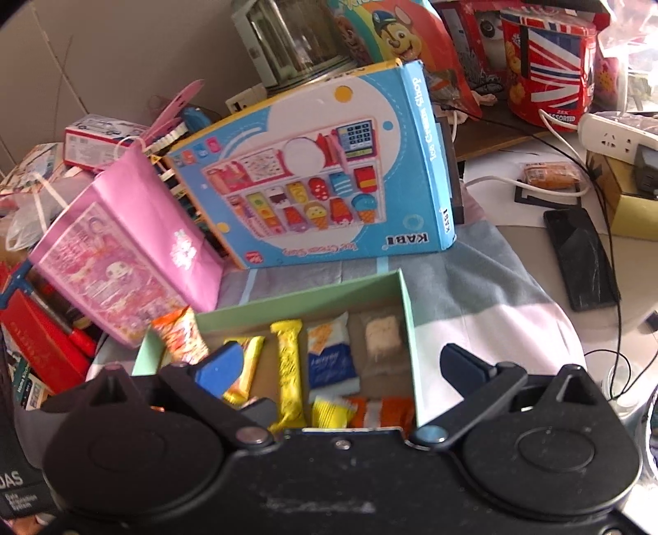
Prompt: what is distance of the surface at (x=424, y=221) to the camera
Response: 34.4 cm

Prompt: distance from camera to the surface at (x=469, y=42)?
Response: 54.0 cm

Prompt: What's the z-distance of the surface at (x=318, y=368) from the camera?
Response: 30.4 cm

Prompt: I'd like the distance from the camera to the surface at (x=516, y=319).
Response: 26.6 cm

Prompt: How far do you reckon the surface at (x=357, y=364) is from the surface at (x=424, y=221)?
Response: 17.7 cm

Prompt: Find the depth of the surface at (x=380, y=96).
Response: 24.5 cm

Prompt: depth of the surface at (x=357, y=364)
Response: 30.1 cm

